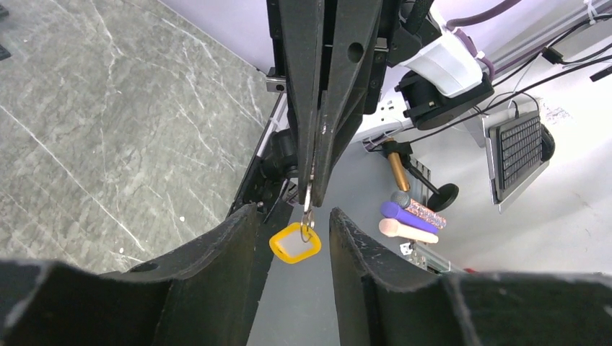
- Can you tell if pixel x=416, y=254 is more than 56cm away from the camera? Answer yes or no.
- Yes
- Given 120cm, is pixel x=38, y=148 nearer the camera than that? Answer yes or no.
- Yes
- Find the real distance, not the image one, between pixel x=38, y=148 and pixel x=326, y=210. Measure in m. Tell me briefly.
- The real-world distance between pixel x=38, y=148 and pixel x=326, y=210 is approximately 0.557m.
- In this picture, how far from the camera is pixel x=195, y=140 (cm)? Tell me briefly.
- The distance between the lens and pixel x=195, y=140 is 62.8cm.
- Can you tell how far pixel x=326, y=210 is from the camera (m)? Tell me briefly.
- The z-distance from the camera to pixel x=326, y=210 is 0.755m.
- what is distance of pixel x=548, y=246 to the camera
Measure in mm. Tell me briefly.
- From where the picture was taken, pixel x=548, y=246 is about 1597mm away.
